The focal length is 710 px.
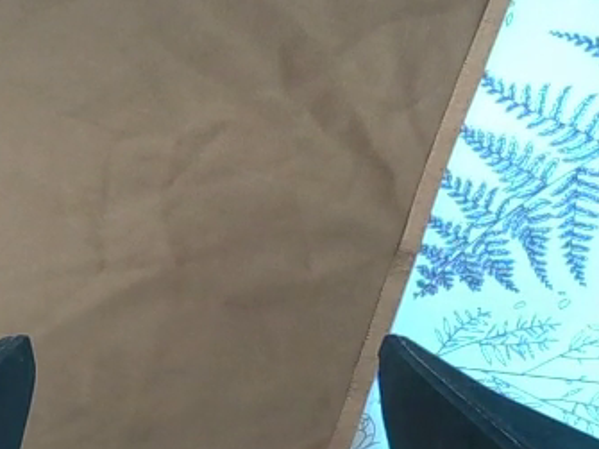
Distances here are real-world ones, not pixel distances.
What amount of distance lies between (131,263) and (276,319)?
6.3 cm

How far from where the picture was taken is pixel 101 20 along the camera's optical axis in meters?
0.270

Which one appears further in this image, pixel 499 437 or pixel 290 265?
pixel 290 265

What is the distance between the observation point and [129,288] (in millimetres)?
283

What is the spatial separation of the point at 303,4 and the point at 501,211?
11.0cm

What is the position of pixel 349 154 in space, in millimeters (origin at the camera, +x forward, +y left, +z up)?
(280, -19, 27)

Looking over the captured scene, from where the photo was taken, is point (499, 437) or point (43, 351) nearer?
point (499, 437)

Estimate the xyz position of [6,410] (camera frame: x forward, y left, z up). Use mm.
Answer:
(123, 54, -35)

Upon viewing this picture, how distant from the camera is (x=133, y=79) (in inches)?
10.75

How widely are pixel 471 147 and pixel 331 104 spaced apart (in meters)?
0.056

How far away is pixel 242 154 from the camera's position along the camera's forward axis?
0.278 meters

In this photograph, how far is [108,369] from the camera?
286 mm

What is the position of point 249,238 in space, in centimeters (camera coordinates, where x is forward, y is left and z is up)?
(28.2, 2.0, -0.6)

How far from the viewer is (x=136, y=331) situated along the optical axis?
28.5 cm

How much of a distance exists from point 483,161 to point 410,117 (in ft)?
0.108

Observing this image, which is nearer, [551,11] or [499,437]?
[499,437]

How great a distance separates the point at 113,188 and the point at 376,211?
0.105 m

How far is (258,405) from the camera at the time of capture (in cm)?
29.0

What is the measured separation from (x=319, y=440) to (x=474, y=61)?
16.2cm

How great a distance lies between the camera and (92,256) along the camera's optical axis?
28.0cm

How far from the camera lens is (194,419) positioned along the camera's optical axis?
290 mm
